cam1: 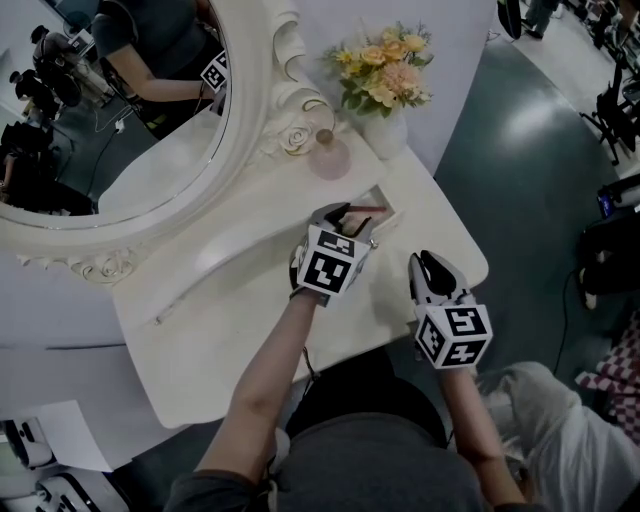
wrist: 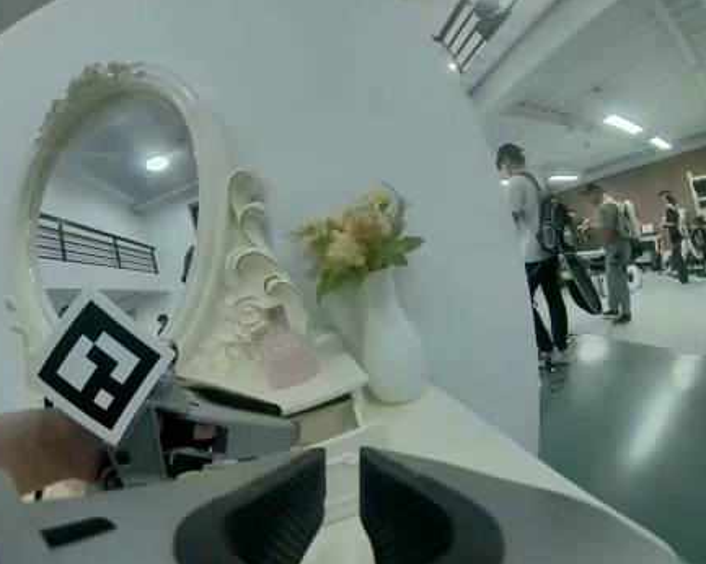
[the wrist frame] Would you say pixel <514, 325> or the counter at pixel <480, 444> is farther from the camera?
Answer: Pixel <514, 325> lies farther out.
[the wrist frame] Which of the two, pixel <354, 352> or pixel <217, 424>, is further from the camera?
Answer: Probably pixel <354, 352>.
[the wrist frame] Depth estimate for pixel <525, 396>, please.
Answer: Depth: 489 mm.
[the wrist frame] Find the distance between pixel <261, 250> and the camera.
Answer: I'd estimate 365 mm.
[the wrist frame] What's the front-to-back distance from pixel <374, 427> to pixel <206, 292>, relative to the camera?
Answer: 160 mm.
